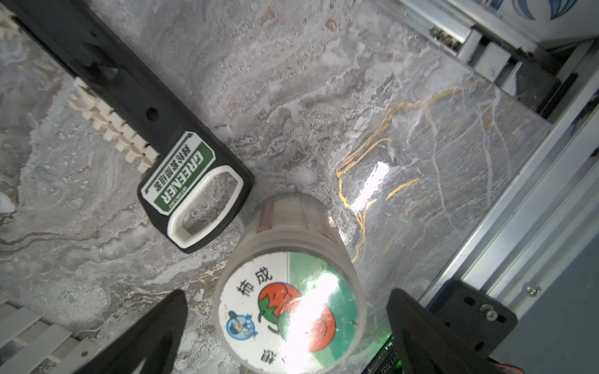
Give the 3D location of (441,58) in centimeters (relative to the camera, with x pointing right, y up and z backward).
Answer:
(12.3, 9.4, -17.0)

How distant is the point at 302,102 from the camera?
0.591 ft

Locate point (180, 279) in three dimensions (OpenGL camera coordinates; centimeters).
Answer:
(-11.4, -9.3, -21.8)

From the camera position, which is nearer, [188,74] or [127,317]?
[188,74]

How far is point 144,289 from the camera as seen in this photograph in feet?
0.73

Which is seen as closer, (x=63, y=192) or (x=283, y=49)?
(x=283, y=49)

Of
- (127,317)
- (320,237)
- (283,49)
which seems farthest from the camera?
(127,317)

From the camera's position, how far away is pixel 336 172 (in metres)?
0.19

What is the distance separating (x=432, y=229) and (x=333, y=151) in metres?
0.12

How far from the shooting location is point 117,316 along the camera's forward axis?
0.753 feet

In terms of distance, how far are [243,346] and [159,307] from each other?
6.3 cm

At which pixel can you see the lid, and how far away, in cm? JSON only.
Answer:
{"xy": [285, 311], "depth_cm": 11.4}

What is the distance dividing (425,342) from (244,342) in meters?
0.09

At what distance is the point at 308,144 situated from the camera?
187mm

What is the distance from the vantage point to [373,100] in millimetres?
178

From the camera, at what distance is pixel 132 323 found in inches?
9.06

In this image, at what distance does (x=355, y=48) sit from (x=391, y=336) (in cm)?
26.1

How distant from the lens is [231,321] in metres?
0.12
